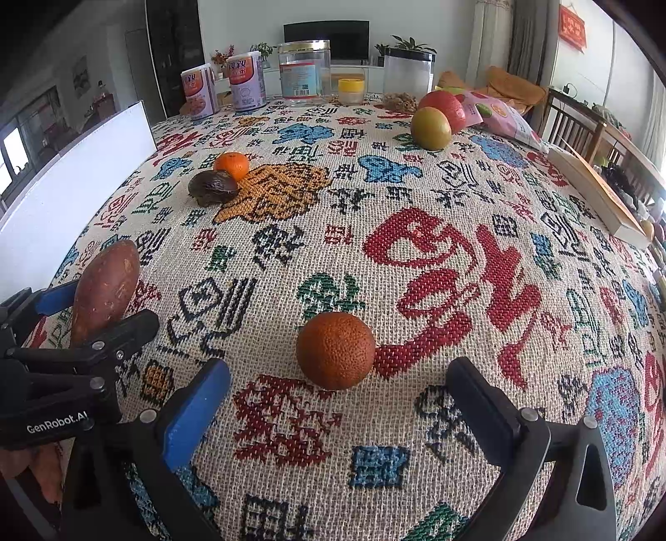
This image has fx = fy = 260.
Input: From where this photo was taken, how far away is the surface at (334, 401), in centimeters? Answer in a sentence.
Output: It's roughly 10.2 cm from the lens.
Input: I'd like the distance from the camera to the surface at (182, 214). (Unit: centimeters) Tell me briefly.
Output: Roughly 18.1 cm.
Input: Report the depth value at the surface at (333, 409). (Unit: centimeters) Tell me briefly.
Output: Somewhere near 10.0 cm.
